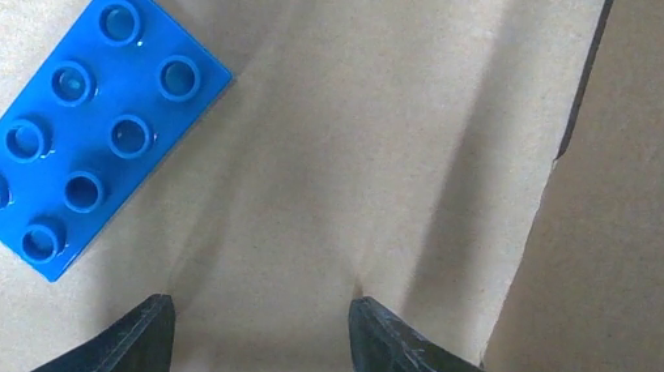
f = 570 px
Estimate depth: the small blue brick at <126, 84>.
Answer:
12.4 cm
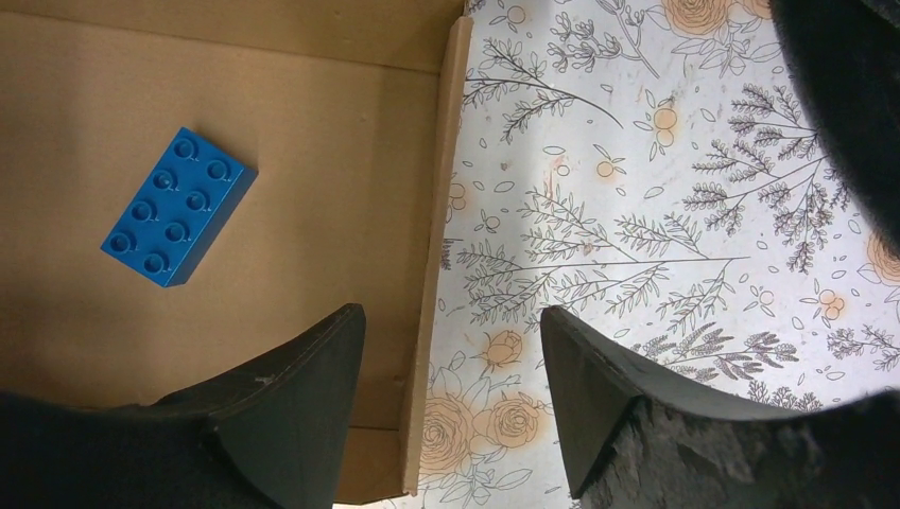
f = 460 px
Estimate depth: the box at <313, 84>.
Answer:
22.0 cm
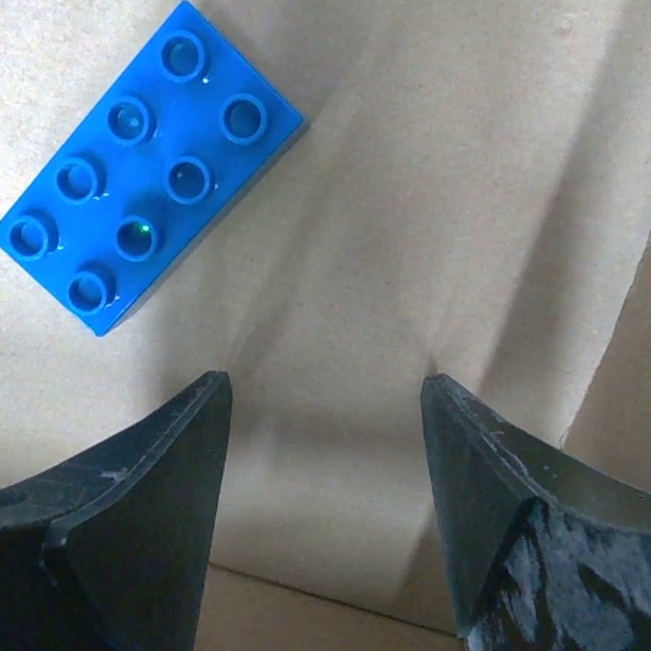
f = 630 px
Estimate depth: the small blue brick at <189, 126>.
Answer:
12.5 cm
